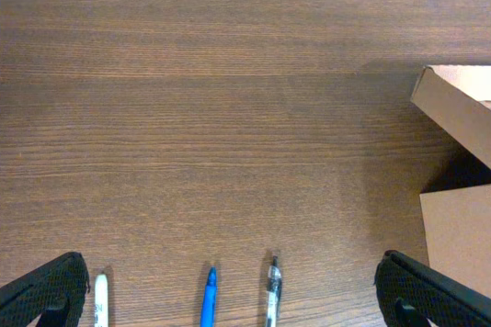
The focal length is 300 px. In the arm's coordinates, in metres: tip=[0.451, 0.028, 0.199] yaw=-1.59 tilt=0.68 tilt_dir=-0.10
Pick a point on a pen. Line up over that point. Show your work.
Pen: pixel (206, 310)
Going straight down, the gripper lands at: (222, 241)
Offset right in the image ≈ -0.014 m
Offset up in the image ≈ -0.061 m
Image right, in the arm's axes = (cos(yaw), sin(yaw)) = (cos(-1.59), sin(-1.59)) = (-0.019, -1.000)
Image up, in the arm's axes = (-sin(yaw), cos(yaw)) = (1.000, -0.019)
Move = offset right × image right + offset up × image up = -0.014 × (-0.019, -1.000) + (-0.061) × (1.000, -0.019) = (-0.061, 0.015) m
Target = tip + move = (0.451, 0.028) + (-0.061, 0.015) = (0.390, 0.043) m
Distance to move = √((-0.061)² + 0.015²) = 0.063 m
Lined up to begin with (within 0.02 m)? 0.063 ≥ 0.02, so no
